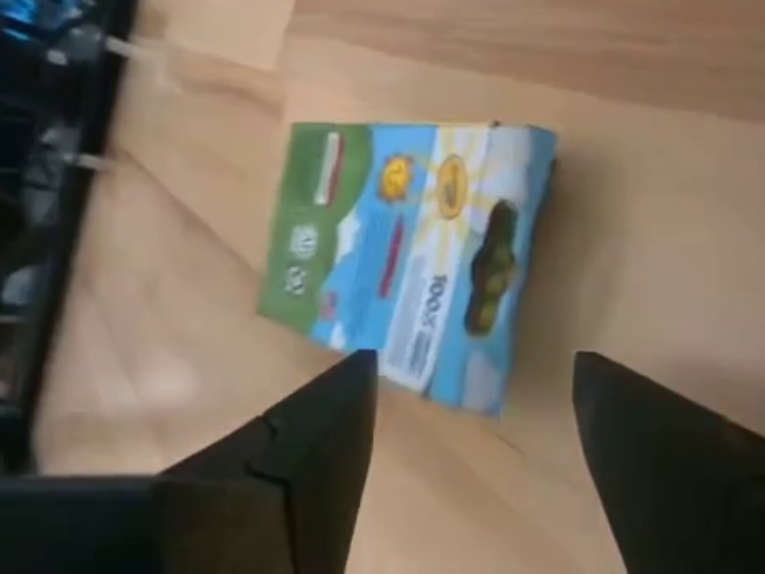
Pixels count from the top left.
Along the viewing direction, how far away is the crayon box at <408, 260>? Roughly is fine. 0.15 m
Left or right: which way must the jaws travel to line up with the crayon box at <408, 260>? Left
